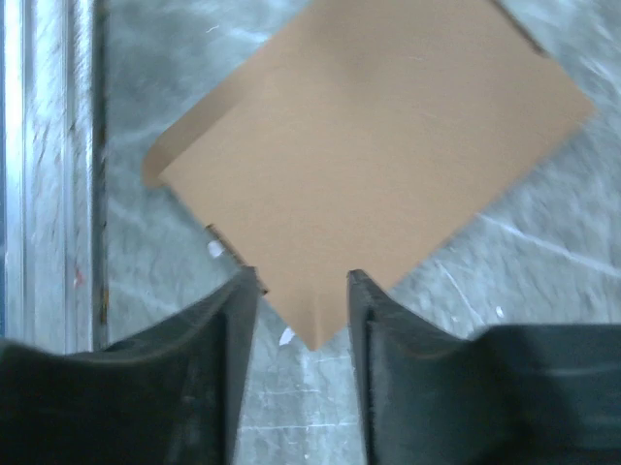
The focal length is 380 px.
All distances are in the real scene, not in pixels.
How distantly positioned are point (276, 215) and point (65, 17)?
199 millimetres

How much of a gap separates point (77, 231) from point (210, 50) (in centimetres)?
14.7

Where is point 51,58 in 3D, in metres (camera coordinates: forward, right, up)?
(0.250, -0.176, 0.113)

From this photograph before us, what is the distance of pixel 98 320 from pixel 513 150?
0.274 meters

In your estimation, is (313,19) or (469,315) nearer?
(313,19)

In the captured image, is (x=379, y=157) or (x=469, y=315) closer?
(x=379, y=157)

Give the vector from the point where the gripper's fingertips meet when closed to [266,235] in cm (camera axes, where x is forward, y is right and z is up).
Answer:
(5.9, -2.5, 1.3)

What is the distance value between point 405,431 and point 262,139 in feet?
0.562

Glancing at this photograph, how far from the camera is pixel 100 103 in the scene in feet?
0.817

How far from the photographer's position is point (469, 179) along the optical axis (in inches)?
7.94

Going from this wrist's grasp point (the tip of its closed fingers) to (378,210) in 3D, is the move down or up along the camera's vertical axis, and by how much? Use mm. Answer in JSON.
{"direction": "up", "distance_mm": 27}

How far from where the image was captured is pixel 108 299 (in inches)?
9.88

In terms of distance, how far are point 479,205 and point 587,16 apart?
0.141 m

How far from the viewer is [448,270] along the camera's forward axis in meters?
0.234

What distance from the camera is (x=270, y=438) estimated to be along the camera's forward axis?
0.243 meters

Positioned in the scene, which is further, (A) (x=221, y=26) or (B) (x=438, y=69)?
(A) (x=221, y=26)

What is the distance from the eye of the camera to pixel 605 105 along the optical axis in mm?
227

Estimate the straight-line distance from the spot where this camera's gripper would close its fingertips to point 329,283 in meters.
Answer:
0.060

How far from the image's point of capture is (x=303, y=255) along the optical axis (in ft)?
0.681

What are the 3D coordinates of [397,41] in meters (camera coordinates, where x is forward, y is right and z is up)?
(0.202, 0.042, 0.101)

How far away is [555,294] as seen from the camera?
230 millimetres

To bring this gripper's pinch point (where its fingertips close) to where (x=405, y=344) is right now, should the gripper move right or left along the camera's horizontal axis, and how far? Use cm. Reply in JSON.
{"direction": "right", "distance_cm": 2.0}

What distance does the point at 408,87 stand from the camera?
203mm

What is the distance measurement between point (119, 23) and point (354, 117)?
0.173 meters

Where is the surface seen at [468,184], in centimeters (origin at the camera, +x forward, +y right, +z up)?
(20.2, 8.0, 2.4)
